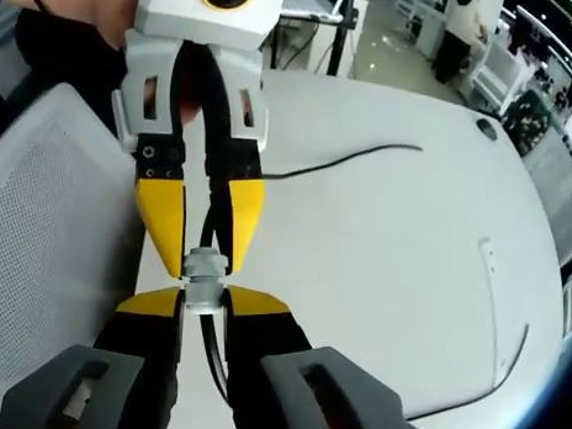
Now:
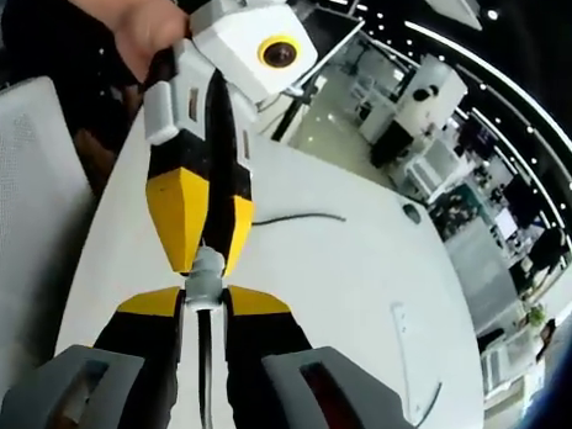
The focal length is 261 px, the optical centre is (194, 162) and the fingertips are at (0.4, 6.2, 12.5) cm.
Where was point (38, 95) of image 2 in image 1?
[61, 102]
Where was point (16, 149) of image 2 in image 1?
[55, 157]
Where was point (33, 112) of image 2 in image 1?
[62, 118]
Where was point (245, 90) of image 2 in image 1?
[230, 42]
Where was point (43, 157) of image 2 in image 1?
[84, 155]
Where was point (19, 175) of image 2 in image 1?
[64, 179]
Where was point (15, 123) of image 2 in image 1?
[45, 135]
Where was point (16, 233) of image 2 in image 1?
[76, 233]
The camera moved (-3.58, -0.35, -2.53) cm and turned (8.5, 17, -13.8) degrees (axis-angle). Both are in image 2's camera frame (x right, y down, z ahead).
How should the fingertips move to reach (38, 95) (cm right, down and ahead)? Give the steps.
Same point in image 1: (61, 102)
Lens distortion: too large to triangulate
Depth ≈ 25.6 cm
Right of the camera ≈ -18.0 cm
Down from the camera ≈ -7.7 cm
From the fingertips = (right, down, depth) - fingertips = (-18.0, -7.7, 25.6) - (0.4, 6.2, 12.5) = (-18.4, -13.9, 13.1) cm
Is that point where the fingertips would close? no
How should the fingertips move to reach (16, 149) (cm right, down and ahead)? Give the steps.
Same point in image 1: (55, 157)
Lens distortion: too large to triangulate
Depth ≈ 24.4 cm
Right of the camera ≈ -20.0 cm
Down from the camera ≈ -1.4 cm
From the fingertips = (right, down, depth) - fingertips = (-20.0, -1.4, 24.4) - (0.4, 6.2, 12.5) = (-20.4, -7.6, 11.9) cm
Is that point where the fingertips would close? no
